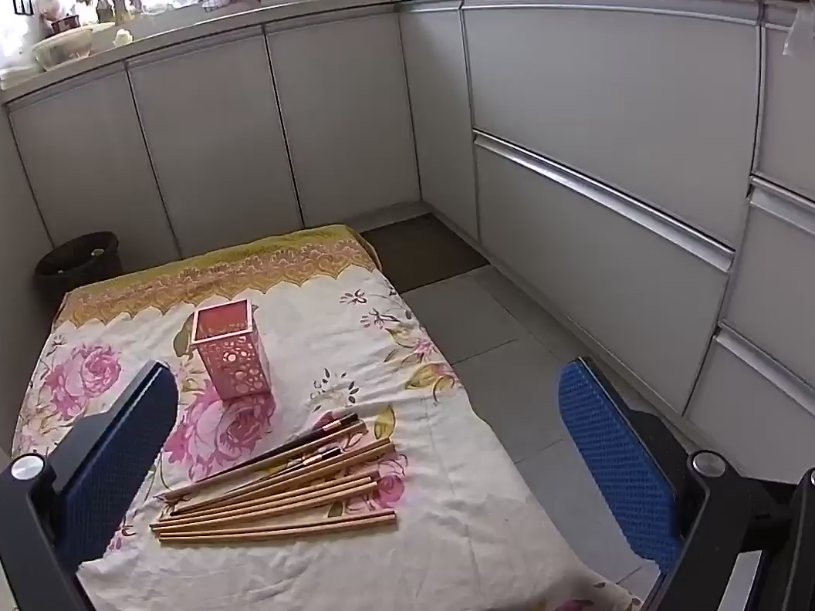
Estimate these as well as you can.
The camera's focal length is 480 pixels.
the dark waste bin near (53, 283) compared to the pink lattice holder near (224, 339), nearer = pink lattice holder
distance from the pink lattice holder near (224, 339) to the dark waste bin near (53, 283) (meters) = 0.79
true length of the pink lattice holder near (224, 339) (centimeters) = 12
